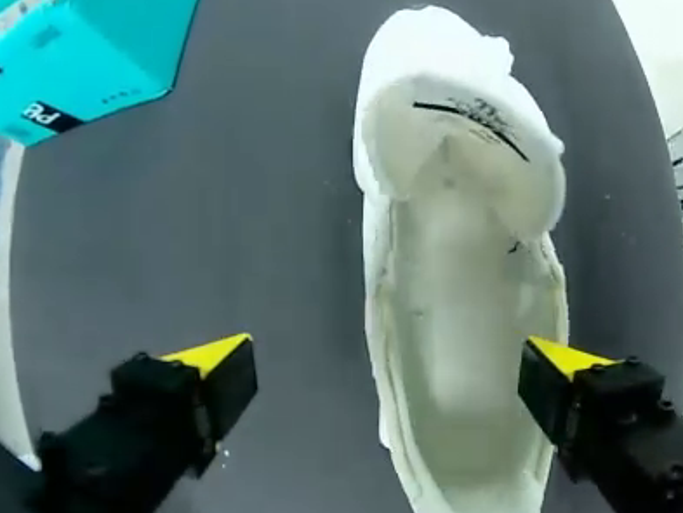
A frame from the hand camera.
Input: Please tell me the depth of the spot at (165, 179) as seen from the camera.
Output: 27.1 centimeters, roughly.
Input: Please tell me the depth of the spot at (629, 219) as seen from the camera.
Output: 19.2 centimeters, roughly.
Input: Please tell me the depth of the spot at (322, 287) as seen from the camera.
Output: 23.5 centimeters, roughly.
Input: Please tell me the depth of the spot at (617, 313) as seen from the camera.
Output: 19.0 centimeters, roughly.
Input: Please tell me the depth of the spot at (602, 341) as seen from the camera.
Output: 19.1 centimeters, roughly.
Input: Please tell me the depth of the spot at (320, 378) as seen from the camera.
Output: 23.1 centimeters, roughly.
